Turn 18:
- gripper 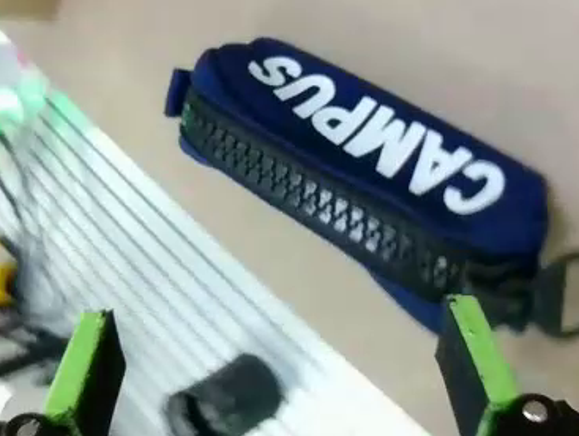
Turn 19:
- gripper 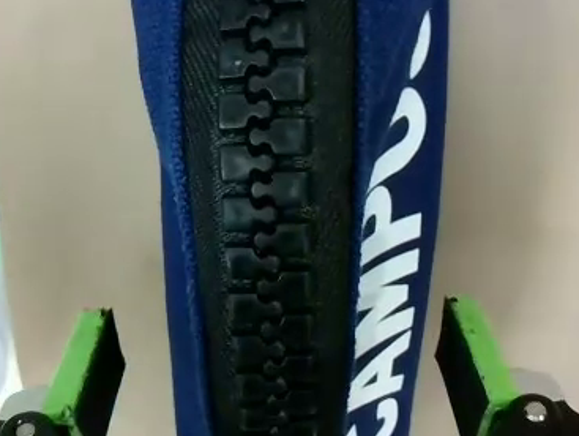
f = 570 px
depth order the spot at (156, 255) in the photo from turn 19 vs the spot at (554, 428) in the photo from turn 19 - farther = spot at (156, 255) in the photo from turn 19
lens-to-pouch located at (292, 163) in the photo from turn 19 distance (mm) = 88
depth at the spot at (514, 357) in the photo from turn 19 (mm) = 199
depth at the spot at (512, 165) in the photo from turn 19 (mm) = 170
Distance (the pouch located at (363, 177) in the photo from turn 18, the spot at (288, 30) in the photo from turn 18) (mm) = 131
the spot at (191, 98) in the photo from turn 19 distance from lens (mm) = 88
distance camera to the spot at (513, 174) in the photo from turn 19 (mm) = 171
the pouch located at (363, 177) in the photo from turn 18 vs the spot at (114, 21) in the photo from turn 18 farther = spot at (114, 21) in the photo from turn 18
